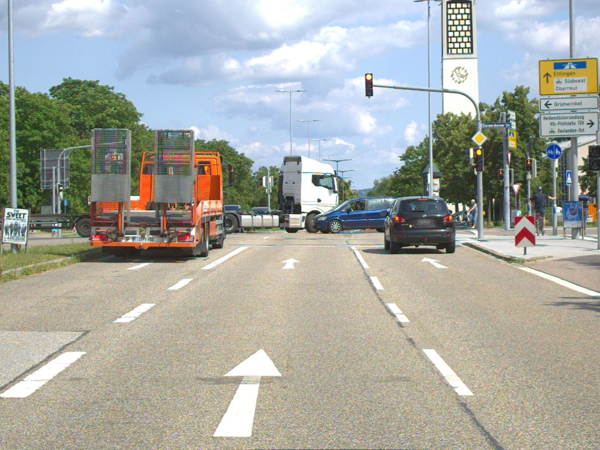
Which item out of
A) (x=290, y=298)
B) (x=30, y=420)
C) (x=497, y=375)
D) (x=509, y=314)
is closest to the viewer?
(x=30, y=420)

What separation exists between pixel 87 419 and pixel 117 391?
134cm

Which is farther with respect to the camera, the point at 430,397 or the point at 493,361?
the point at 493,361

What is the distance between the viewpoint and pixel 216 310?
58.4ft

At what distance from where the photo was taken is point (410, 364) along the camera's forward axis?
479 inches

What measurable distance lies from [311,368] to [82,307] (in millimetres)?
7071

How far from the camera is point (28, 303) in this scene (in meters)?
18.6

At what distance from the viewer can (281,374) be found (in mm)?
11243

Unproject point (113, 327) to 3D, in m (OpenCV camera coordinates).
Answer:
(-2.23, 1.22, 15.38)

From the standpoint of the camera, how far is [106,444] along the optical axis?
8.14m

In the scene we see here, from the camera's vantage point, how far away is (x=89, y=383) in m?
10.8

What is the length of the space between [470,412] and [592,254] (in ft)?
84.1

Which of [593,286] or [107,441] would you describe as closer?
[107,441]

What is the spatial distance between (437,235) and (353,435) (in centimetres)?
2641

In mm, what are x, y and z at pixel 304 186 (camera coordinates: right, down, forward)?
(229, -1937, 64295)

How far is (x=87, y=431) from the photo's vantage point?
8.54 meters

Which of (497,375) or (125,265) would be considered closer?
(497,375)

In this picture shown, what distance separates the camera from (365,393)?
10.3 metres

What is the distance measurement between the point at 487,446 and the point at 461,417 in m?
1.06

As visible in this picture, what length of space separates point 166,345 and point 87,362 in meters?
1.54

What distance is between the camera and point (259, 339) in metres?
14.1

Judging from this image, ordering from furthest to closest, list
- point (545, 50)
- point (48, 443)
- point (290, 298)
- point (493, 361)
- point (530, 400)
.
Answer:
point (545, 50)
point (290, 298)
point (493, 361)
point (530, 400)
point (48, 443)

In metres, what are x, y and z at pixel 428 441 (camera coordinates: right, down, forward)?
(0.82, 1.38, 8.23)
